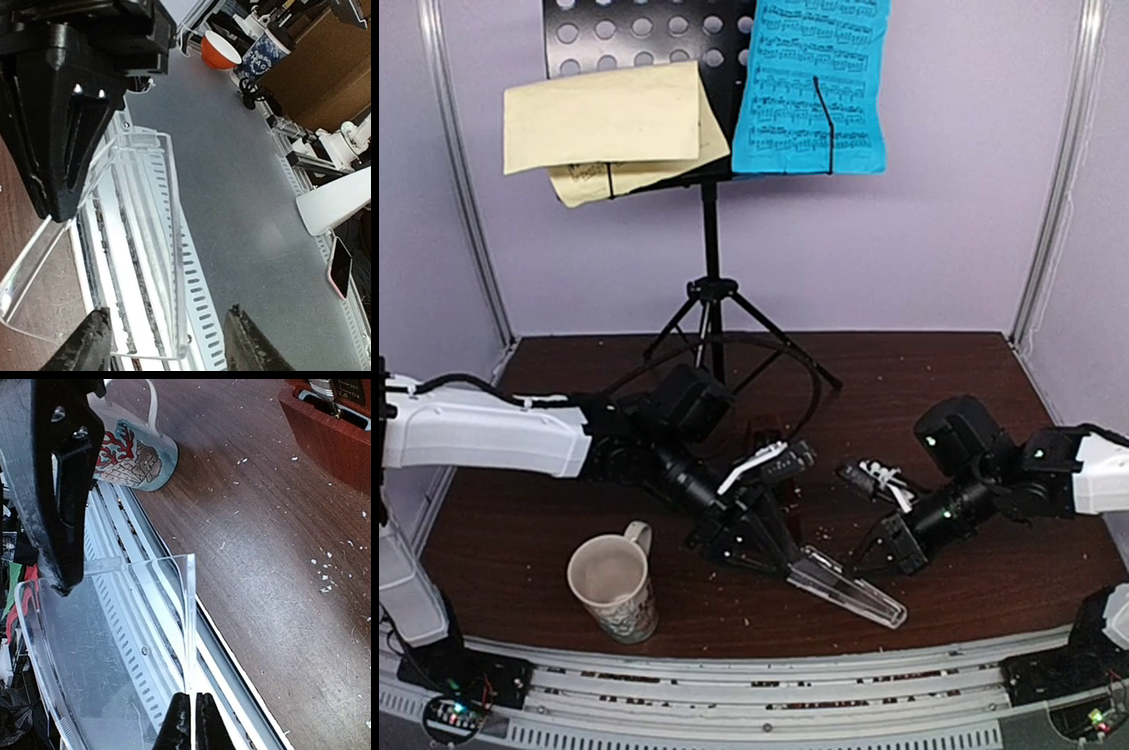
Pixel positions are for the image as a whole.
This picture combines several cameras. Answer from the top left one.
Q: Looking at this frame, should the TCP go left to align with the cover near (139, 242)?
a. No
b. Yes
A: b. Yes
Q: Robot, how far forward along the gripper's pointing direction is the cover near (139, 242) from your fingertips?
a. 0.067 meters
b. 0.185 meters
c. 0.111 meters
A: b. 0.185 meters
